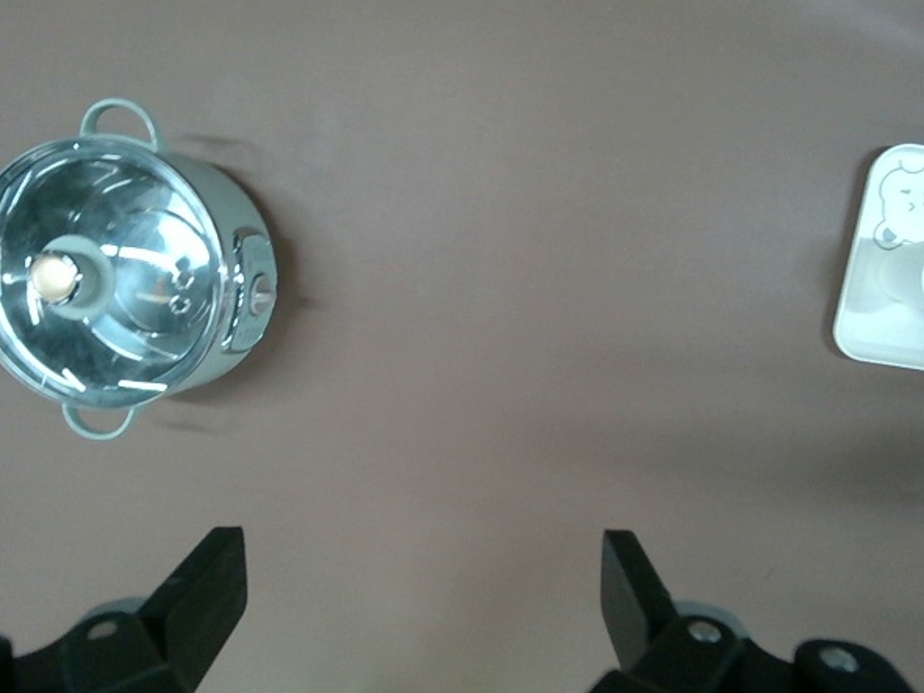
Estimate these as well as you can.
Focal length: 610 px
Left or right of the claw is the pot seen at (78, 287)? The answer is left.
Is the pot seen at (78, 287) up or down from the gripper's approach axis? You'd move up.
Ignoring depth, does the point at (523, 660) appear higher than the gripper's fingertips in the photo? No.
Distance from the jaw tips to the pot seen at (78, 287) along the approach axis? Roughly 32.8 centimeters ahead of the tips.
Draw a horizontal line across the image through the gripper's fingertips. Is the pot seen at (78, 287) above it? Yes.
